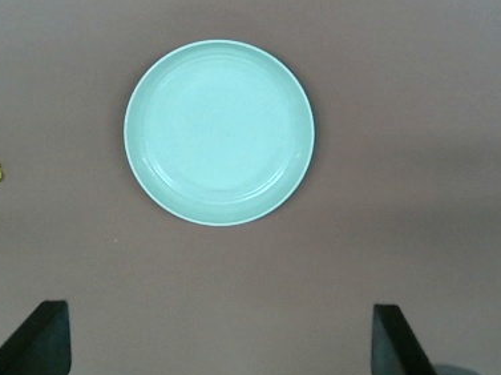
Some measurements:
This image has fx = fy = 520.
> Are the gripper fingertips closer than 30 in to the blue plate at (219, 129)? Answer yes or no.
Yes
